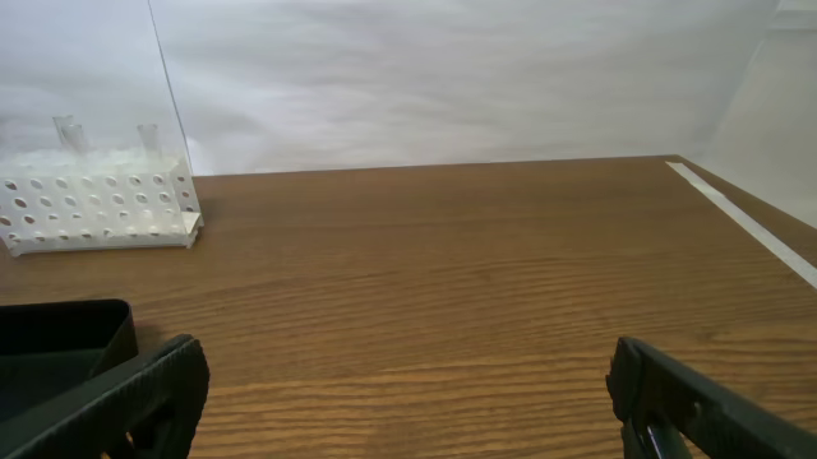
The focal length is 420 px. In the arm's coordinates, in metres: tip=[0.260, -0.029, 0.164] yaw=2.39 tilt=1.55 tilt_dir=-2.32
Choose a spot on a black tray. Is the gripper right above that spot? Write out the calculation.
Black tray: at (67, 339)
Spot straight below the gripper: below the image
Error right in the image: about -0.260 m
Error up in the image: about 0.158 m
Image right, in the arm's axes = (cos(yaw), sin(yaw)) = (cos(2.39), sin(2.39)) = (-0.731, 0.683)
Image up, in the arm's axes = (-sin(yaw), cos(yaw)) = (-0.683, -0.731)
Move = error right * image right + error up * image up = -0.260 * (-0.731, 0.683) + 0.158 * (-0.683, -0.731) = (0.082, -0.293) m
Goal = tip + move = (0.260, -0.029) + (0.082, -0.293) = (0.342, -0.322) m
Length of the move = sqrt(0.082^2 + (-0.293)^2) = 0.304 m
Lined up (within 0.02 m)? 0.304 >= 0.02, so no
